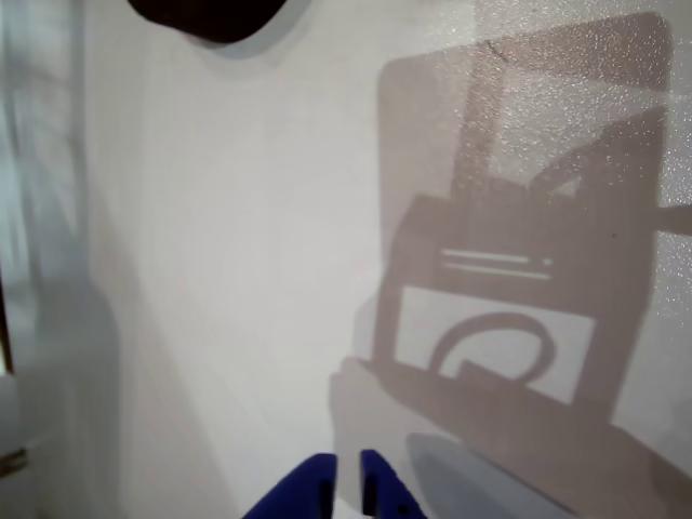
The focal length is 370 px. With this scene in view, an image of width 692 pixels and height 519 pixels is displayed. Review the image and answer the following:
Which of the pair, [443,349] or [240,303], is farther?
[240,303]

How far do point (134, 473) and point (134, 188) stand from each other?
0.396ft

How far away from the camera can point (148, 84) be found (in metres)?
0.106

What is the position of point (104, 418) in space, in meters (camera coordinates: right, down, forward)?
(-0.106, 0.068, 0.166)

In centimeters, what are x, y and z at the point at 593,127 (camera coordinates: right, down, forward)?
(3.1, -1.7, 4.7)

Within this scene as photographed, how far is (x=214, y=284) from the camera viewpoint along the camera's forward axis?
0.110 metres

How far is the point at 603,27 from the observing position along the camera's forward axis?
44 millimetres

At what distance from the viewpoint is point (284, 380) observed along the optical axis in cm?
10.1

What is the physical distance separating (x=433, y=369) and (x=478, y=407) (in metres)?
0.010

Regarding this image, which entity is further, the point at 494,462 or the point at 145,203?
the point at 145,203

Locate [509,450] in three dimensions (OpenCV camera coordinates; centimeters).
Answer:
(2.9, 3.3, 6.6)

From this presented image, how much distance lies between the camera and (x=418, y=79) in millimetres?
60

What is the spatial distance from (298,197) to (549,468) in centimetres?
6.8

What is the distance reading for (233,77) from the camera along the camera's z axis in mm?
85

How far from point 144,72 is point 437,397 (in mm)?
114

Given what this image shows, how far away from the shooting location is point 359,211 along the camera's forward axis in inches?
2.87

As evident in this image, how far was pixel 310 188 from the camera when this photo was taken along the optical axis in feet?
0.260

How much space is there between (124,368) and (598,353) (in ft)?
0.518

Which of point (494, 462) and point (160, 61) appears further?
point (160, 61)

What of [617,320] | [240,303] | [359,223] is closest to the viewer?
[617,320]

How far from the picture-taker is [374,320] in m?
0.078

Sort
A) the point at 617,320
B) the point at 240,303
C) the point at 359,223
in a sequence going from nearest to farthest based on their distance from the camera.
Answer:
the point at 617,320
the point at 359,223
the point at 240,303

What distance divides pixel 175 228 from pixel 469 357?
9.3cm
